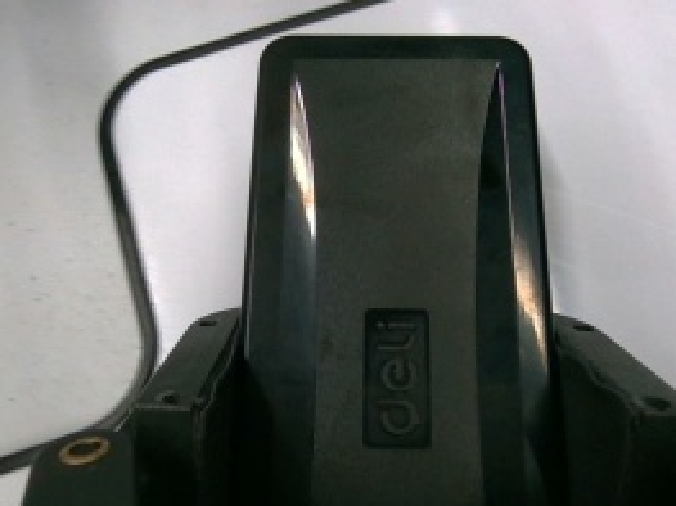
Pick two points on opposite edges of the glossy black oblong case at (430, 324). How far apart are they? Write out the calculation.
Real size ≈ 4.2 cm
Edge pixels: (245, 324), (548, 324)
Size in pixels = 548 − 245 = 303 px
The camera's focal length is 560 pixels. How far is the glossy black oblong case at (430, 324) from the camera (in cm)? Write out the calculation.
Depth = focal length × real size / size in pixels = 560 × 4.2 / 303 = 7.8 cm
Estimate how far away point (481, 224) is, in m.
0.080
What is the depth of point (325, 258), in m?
0.080
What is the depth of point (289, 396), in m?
0.076
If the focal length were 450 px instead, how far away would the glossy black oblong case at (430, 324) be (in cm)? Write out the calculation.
Depth = focal length × real size / size in pixels = 450 × 4.2 / 303 = 6.2 cm
